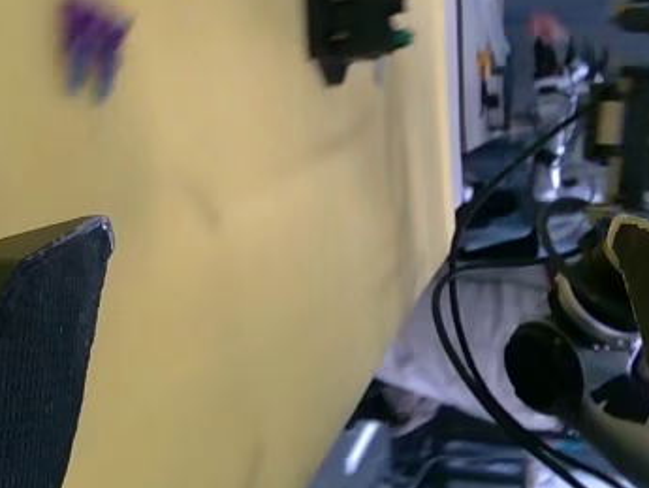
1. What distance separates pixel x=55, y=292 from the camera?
8.2 cm
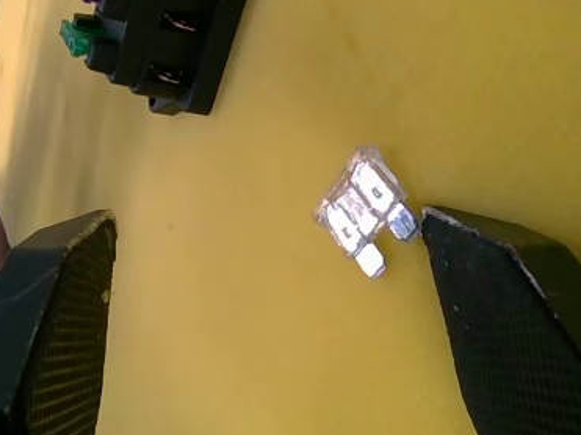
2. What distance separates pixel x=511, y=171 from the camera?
9.5 cm
